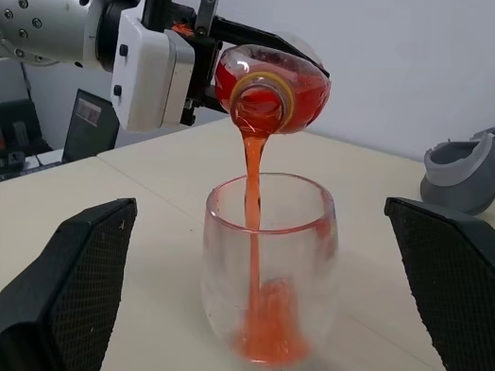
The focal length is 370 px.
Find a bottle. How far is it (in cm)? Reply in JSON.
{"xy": [272, 91], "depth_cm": 17.1}
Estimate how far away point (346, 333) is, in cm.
30.1
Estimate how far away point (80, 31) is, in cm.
21.8
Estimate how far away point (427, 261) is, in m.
0.082
